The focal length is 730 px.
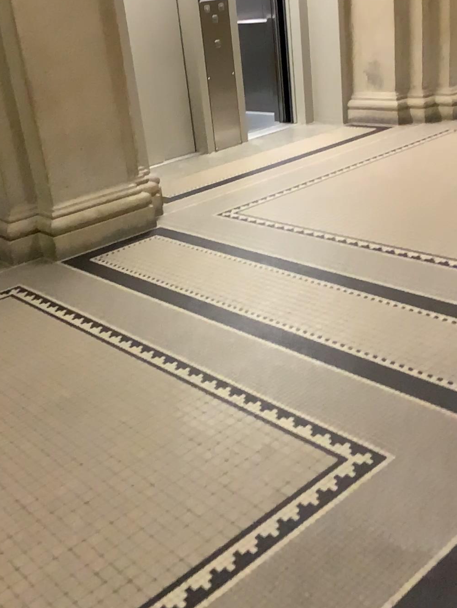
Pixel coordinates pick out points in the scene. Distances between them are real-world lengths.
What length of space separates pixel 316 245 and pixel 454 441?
185 cm

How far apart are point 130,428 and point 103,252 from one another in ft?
6.13

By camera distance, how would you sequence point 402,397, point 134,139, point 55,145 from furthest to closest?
point 134,139, point 55,145, point 402,397

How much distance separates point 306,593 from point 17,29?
326cm

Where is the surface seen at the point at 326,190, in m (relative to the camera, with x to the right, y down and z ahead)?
(0.66, -0.76, 4.83)

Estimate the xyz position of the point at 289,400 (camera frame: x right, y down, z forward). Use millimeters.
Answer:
(210, 334, 2539)

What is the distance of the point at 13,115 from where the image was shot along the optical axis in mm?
4093

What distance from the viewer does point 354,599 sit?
67.6 inches

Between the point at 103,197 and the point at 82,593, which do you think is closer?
the point at 82,593

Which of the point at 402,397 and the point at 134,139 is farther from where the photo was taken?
the point at 134,139

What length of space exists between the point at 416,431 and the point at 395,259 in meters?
1.48

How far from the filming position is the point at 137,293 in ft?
11.7

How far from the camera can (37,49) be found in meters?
3.95

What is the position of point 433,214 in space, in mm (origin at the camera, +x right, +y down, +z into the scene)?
(1177, -513, 4167)

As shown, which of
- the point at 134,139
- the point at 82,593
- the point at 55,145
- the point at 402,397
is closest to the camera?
the point at 82,593

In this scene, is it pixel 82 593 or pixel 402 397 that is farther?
pixel 402 397

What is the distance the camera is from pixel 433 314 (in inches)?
118

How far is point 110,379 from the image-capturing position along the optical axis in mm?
2827

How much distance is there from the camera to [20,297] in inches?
146

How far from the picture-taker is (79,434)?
8.17 ft

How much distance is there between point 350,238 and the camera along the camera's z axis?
395cm

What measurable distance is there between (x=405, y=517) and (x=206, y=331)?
54.0 inches

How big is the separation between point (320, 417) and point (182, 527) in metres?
0.64
